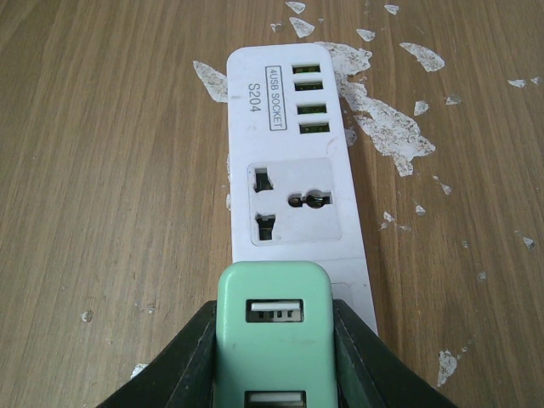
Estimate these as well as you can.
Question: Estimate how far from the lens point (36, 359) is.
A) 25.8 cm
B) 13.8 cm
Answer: B

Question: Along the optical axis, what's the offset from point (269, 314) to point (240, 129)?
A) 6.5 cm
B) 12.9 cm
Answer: A

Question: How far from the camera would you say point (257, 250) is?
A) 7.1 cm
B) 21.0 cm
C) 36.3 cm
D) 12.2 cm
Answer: D

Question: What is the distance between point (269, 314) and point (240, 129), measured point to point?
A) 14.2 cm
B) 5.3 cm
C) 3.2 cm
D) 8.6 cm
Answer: D

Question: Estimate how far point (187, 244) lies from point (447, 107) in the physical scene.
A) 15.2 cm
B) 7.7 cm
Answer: A

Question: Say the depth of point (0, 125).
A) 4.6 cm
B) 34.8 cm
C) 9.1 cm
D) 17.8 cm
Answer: D

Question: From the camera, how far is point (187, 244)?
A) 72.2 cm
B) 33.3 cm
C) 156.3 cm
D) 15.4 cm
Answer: D

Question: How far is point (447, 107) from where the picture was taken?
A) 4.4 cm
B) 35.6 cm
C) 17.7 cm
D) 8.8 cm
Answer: C

